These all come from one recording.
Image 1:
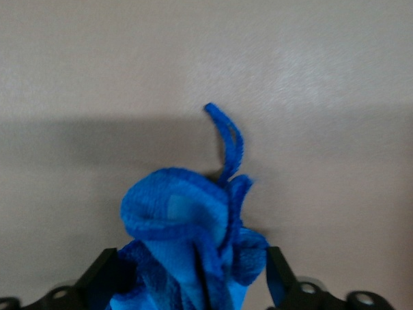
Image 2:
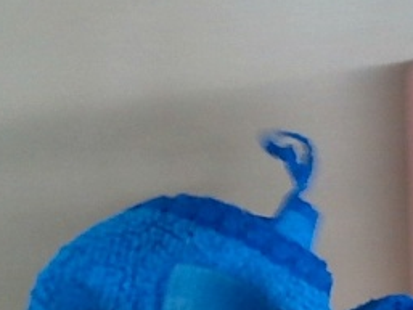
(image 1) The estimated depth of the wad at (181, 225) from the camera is 123 mm.
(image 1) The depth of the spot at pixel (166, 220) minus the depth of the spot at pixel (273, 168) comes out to -35 mm.
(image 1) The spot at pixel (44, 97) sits 151 mm from the camera.
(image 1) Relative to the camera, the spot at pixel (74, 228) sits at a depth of 165 mm.
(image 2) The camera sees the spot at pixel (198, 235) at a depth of 113 mm.
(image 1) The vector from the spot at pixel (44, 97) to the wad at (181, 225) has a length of 108 mm.
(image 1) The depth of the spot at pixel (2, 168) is 158 mm.
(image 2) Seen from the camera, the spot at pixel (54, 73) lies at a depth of 394 mm.
